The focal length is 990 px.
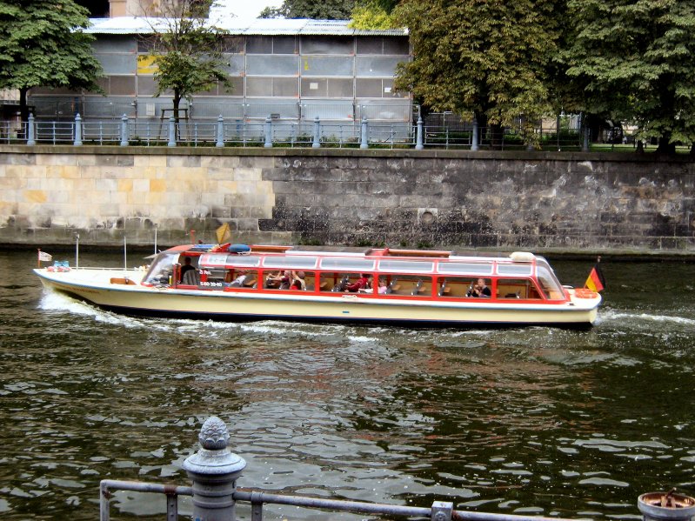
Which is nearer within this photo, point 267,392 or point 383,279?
point 267,392

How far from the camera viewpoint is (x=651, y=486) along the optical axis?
14100 millimetres

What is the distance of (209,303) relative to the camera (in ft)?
83.0

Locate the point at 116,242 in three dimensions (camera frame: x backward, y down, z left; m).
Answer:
(-37.85, -0.70, 8.88)

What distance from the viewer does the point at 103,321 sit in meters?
25.0

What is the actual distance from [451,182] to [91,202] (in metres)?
13.8

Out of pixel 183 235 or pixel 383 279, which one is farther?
pixel 183 235

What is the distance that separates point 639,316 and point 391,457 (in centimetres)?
1221

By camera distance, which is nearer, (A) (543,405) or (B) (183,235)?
(A) (543,405)

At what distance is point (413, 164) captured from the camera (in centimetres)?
3706

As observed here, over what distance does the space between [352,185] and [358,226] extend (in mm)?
1559

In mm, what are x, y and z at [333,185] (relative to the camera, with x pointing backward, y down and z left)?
(-37250, -2825, 526)

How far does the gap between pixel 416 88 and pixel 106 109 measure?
13809mm

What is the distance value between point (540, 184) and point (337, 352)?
17.5 m

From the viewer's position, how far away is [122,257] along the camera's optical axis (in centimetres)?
3575

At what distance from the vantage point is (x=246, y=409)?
1753 cm

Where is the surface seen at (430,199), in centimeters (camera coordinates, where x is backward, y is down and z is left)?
(-3709, -229, -311)

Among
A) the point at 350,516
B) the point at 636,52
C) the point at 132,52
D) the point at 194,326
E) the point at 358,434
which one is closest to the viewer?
the point at 350,516

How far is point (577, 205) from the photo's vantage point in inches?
1458

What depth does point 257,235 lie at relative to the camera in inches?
1478

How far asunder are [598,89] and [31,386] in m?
24.7

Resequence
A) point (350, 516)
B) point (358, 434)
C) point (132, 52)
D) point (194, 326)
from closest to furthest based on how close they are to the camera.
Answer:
1. point (350, 516)
2. point (358, 434)
3. point (194, 326)
4. point (132, 52)

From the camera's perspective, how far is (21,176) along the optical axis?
3801 cm
